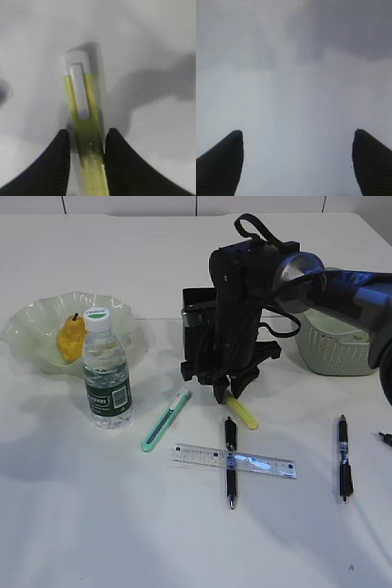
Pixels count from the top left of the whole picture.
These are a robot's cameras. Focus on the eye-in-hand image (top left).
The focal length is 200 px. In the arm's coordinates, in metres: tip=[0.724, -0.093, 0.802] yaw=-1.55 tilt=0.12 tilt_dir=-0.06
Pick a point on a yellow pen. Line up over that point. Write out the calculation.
Yellow pen: pixel (86, 137)
Going straight down, the gripper lands at: (86, 134)
Gap right in the picture ≈ 0.000 m
Gap up in the picture ≈ 0.001 m
Picture right, in the arm's axes = (cos(yaw), sin(yaw)) = (cos(-1.55), sin(-1.55)) = (0.021, -1.000)
Picture up, in the arm's axes = (-sin(yaw), cos(yaw)) = (1.000, 0.021)
Move = gap right × picture right + gap up × picture up = 0.000 × (0.021, -1.000) + 0.001 × (1.000, 0.021) = (0.001, 0.000) m
New position = tip + move = (0.724, -0.093) + (0.001, 0.000) = (0.725, -0.093) m
Length of the move = √(0.001² + 0.000²) = 0.001 m
Lined up already (within 0.02 m)? 0.001 < 0.02, so yes
